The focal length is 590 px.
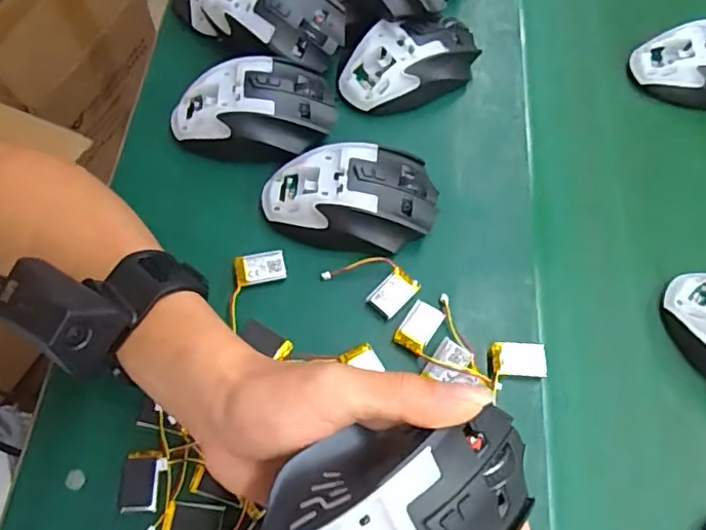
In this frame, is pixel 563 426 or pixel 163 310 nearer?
pixel 163 310

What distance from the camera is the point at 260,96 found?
0.41 metres

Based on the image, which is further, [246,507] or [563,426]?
[563,426]

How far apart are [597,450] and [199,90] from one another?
0.36m

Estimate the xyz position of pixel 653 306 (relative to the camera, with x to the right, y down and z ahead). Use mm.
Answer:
(205, 28, 403)

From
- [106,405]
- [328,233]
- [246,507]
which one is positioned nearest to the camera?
[246,507]

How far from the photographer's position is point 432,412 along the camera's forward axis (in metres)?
0.22

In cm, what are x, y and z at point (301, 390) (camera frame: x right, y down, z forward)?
(-2.0, 4.8, 22.5)

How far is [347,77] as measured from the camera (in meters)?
0.46

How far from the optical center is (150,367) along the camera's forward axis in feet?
0.91

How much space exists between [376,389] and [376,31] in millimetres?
321

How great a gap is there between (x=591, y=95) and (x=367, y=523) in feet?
1.39

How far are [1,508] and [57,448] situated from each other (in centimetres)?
14.8

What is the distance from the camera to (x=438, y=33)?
454 millimetres

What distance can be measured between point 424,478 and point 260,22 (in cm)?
35.0

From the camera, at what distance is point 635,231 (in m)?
0.43

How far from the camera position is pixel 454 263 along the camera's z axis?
399mm

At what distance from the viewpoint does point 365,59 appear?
0.45m

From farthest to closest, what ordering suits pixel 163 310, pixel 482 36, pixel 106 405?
pixel 482 36
pixel 106 405
pixel 163 310

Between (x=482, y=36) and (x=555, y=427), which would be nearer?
(x=555, y=427)

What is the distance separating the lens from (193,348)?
0.27 meters

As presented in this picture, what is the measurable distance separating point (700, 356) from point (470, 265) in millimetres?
158

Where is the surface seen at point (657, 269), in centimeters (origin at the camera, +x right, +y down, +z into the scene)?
(21.4, 0.3, 41.4)
